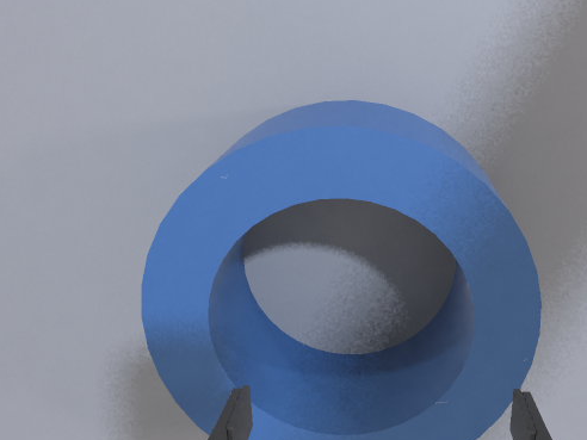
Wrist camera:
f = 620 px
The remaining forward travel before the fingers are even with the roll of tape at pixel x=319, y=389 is 49mm.
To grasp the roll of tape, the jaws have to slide left.
